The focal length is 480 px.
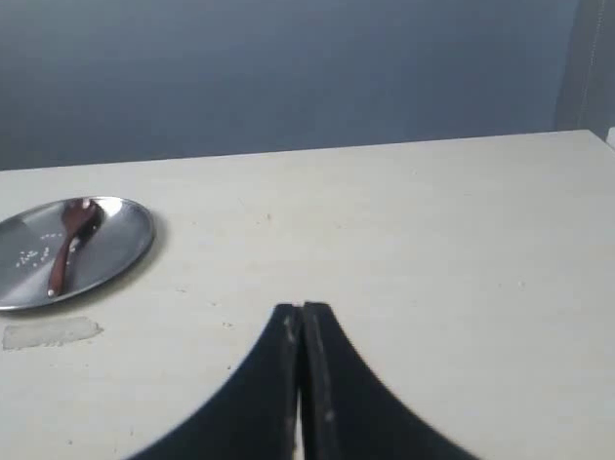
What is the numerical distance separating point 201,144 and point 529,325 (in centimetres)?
70.9

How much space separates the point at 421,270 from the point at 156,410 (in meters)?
0.256

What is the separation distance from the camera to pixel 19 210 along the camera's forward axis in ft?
2.023

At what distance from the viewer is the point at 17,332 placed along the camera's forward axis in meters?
0.432

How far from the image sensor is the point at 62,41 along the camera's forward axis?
819 mm

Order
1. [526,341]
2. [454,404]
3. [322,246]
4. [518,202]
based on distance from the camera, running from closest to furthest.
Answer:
[454,404] → [526,341] → [322,246] → [518,202]

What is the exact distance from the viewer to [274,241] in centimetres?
51.5

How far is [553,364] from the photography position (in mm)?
360

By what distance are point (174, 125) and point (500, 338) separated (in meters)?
0.721

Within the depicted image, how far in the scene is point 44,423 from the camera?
354 mm

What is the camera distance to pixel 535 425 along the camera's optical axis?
32.2cm

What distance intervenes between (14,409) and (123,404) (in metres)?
0.083

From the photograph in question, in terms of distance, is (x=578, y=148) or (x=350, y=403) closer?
(x=350, y=403)

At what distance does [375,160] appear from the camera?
65.1 cm

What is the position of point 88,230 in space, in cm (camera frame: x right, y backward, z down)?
(-25.1, -55.5, 0.0)

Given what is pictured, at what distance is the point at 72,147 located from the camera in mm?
925

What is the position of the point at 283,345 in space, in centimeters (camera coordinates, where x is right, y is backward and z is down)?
(-0.5, -9.4, 2.2)

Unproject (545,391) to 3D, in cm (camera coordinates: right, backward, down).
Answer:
(16.5, -34.3, 11.2)

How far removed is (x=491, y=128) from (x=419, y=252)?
591 mm

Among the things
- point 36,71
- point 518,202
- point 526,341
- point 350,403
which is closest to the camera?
point 350,403

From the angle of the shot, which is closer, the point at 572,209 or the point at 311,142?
the point at 572,209

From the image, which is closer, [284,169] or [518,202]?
[518,202]

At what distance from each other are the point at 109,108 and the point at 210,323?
0.623 m
